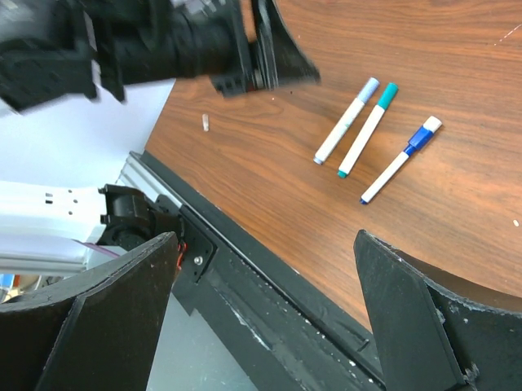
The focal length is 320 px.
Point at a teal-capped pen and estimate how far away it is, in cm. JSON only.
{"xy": [388, 94], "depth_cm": 37.0}
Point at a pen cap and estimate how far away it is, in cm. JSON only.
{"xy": [372, 85], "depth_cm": 38.9}
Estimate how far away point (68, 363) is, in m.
0.069
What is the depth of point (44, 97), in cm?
24.5
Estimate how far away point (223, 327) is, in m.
0.451
